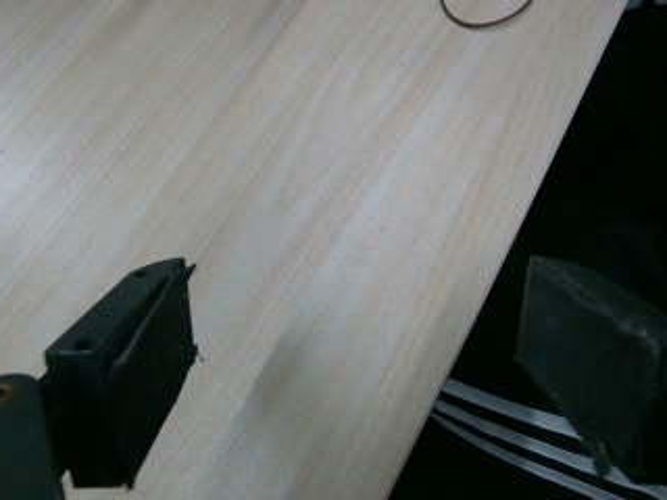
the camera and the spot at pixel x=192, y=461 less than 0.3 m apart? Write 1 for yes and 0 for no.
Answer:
1
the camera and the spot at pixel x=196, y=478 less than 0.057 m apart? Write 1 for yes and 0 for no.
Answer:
0
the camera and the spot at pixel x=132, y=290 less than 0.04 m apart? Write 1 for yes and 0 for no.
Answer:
0
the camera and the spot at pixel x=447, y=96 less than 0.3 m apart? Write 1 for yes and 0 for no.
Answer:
1
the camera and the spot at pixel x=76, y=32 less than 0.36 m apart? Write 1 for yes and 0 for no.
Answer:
1
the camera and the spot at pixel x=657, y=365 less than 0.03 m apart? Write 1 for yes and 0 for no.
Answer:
0
